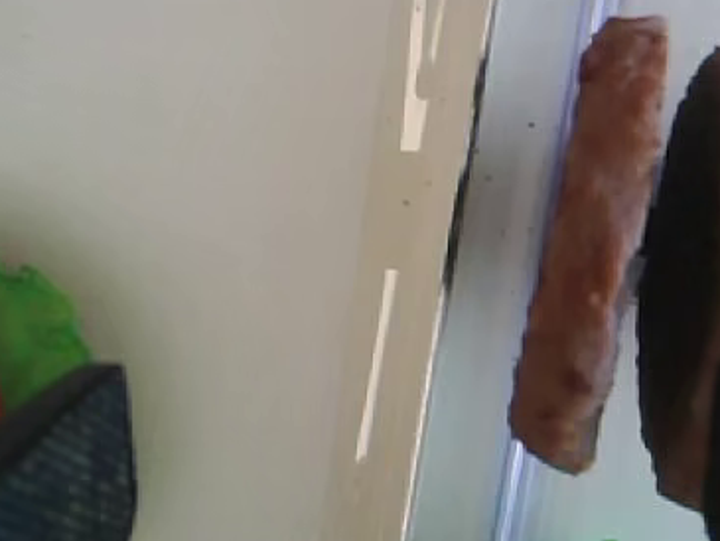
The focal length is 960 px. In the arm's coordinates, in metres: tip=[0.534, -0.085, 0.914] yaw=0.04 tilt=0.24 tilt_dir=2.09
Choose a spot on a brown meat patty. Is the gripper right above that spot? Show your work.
Brown meat patty: pixel (563, 378)
Where the gripper would land: (473, 243)
Error right in the picture ~ 0.020 m
Error up in the picture ~ -0.005 m
Picture right, in the arm's axes = (cos(yaw), sin(yaw)) = (cos(0.04), sin(0.04)) = (0.999, 0.040)
Picture up, in the arm's axes = (-sin(yaw), cos(yaw)) = (-0.040, 0.999)
Move = error right * picture right + error up * picture up = 0.020 * (0.999, 0.040) + (-0.005) * (-0.040, 0.999) = (0.020, -0.004) m
Goal = tip + move = (0.534, -0.085) + (0.020, -0.004) = (0.554, -0.089) m
Distance to move = sqrt(0.020**2 + (-0.004)**2) = 0.02040 m
Lined up (within 0.02 m)? 0.02040 >= 0.02, so no
